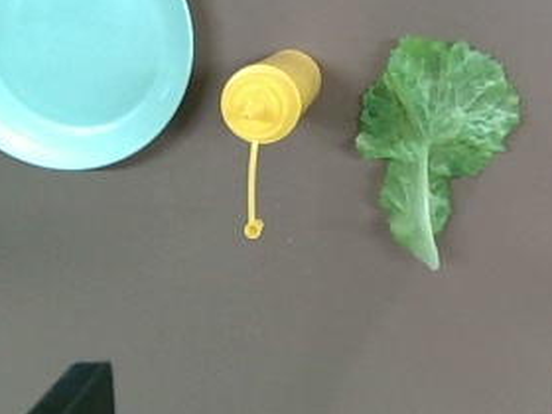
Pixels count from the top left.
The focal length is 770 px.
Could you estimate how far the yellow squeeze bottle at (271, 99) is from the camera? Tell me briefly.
In this image, the depth of the yellow squeeze bottle at (271, 99) is roughly 0.449 meters.
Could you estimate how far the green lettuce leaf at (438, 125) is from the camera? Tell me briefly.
In this image, the depth of the green lettuce leaf at (438, 125) is roughly 0.561 meters.
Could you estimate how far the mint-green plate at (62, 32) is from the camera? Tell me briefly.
In this image, the depth of the mint-green plate at (62, 32) is roughly 0.609 meters.
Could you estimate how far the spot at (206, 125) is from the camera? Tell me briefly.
In this image, the depth of the spot at (206, 125) is roughly 0.615 meters.
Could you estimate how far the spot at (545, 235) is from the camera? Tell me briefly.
In this image, the depth of the spot at (545, 235) is roughly 0.594 meters.
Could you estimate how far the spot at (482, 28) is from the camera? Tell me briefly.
In this image, the depth of the spot at (482, 28) is roughly 0.556 meters.
